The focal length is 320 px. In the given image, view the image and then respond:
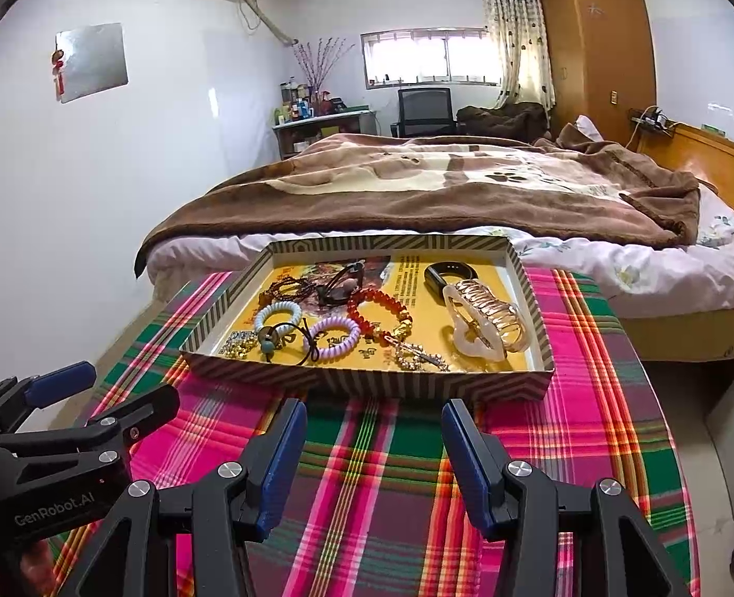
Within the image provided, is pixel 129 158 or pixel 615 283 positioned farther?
pixel 129 158

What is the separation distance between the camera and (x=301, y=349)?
29.8 centimetres

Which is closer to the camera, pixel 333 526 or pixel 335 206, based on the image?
pixel 333 526

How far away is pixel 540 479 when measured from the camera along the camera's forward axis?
0.062 meters

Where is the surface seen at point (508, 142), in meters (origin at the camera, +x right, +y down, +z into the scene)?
(0.817, -0.928, 1.597)

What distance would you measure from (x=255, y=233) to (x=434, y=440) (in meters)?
0.626

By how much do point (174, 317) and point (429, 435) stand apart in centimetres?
36.7

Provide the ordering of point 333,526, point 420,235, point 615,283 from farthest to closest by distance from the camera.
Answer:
1. point 615,283
2. point 420,235
3. point 333,526

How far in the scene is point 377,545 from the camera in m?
0.148

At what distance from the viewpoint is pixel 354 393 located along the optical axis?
0.244m

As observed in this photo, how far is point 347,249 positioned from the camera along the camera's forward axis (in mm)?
434

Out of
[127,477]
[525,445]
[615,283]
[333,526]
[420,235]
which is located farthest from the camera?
[615,283]

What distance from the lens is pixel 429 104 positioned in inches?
88.20

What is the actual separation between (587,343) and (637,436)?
0.110m

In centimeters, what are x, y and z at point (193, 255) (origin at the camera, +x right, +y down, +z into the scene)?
(-41.0, -10.8, 67.8)

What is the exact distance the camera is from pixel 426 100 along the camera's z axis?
2.233m

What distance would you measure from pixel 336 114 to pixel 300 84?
587mm

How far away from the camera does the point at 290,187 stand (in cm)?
87.6

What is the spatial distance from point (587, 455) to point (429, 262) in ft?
0.967

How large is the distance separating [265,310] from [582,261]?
0.536m

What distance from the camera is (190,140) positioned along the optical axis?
148.0 centimetres

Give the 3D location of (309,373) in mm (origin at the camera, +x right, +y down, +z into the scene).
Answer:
(-44, 57, 238)

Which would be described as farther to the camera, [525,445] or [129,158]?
[129,158]
